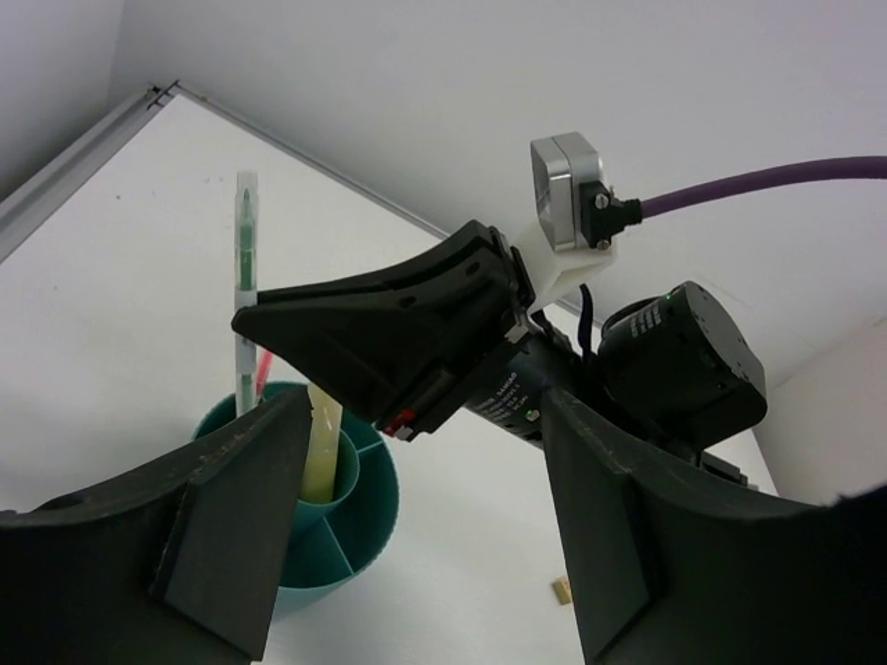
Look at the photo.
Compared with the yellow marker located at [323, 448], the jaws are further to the right in the image.
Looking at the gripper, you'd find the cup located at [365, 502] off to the left in this shot.
